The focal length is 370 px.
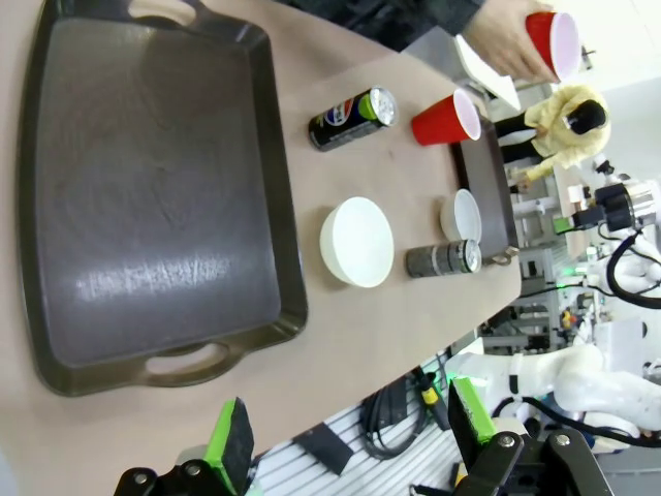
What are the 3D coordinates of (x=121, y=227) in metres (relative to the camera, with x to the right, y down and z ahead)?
(-0.186, -0.023, 0.298)

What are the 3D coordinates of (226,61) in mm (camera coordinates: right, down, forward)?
(-124, -229, 396)

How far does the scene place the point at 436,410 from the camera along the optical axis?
813 mm

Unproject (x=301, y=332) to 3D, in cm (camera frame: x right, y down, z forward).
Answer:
(-3.4, 9.2, 43.2)

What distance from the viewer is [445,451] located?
0.884 m

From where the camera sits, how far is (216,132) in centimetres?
37.9

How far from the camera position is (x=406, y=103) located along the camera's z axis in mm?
675

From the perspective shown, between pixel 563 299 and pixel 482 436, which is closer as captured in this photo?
pixel 482 436

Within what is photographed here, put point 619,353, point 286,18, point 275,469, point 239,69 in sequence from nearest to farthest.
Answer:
point 239,69 < point 286,18 < point 275,469 < point 619,353

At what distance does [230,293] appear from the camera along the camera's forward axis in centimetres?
37.1

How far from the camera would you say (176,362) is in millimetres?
318

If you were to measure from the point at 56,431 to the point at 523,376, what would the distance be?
3.101 ft

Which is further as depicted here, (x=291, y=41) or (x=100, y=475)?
(x=291, y=41)

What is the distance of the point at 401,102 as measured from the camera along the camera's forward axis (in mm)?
661

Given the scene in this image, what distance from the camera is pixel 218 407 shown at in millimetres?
344

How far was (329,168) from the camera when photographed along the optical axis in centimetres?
50.0

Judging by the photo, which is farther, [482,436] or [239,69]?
[239,69]

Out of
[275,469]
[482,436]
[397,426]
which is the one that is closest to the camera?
[482,436]

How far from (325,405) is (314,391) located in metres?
0.029

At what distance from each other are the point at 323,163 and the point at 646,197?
59.8 centimetres

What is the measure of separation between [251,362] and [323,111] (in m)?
0.348

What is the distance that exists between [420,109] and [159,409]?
690 mm

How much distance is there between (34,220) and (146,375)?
16.3 cm
